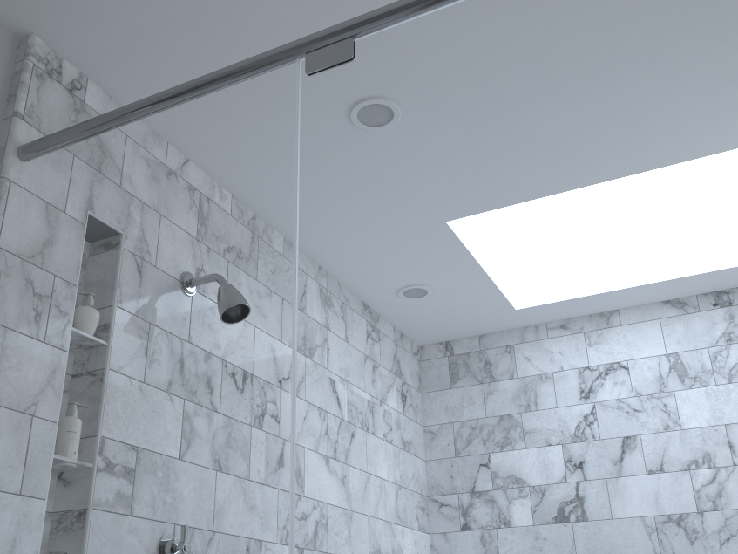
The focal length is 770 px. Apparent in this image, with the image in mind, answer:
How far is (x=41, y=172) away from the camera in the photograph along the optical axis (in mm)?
5570

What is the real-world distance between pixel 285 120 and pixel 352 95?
54 centimetres

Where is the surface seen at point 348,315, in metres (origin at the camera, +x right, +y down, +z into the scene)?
(-0.16, 0.30, 5.97)

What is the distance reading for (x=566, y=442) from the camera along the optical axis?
548 centimetres

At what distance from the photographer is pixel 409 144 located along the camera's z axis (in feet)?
18.6

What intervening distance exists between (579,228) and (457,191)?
3.91ft

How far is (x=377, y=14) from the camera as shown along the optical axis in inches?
53.8

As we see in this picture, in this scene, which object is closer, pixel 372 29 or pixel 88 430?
pixel 372 29

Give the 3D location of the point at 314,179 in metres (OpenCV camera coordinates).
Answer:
(-0.41, -0.74, 5.83)

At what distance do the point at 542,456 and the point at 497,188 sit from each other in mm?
1943

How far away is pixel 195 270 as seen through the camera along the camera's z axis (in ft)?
18.0

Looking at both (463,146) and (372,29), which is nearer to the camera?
(372,29)

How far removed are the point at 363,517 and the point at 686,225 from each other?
323 cm

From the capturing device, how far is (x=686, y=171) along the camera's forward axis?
2.50 meters

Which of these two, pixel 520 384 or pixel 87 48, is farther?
pixel 520 384

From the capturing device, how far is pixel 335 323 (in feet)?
19.2

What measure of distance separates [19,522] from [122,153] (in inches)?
110

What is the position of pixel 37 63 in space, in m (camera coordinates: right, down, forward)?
(-0.78, -0.50, 1.82)

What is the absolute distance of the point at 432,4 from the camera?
1333 mm

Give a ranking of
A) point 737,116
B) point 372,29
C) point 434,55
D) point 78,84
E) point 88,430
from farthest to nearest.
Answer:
point 434,55 → point 737,116 → point 88,430 → point 78,84 → point 372,29

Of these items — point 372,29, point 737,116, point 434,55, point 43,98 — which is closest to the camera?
point 372,29

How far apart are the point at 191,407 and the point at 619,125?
135 inches

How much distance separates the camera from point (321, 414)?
17.4ft
